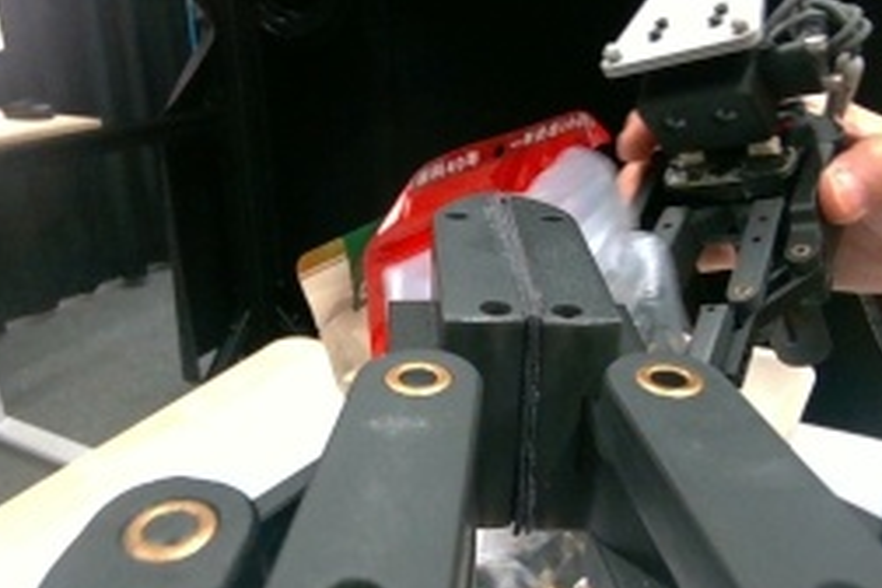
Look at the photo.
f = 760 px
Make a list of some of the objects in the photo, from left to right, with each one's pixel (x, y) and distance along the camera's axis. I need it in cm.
black computer mouse: [22, 106]; 140.8 cm
red plastic snack bag: [505, 162]; 36.8 cm

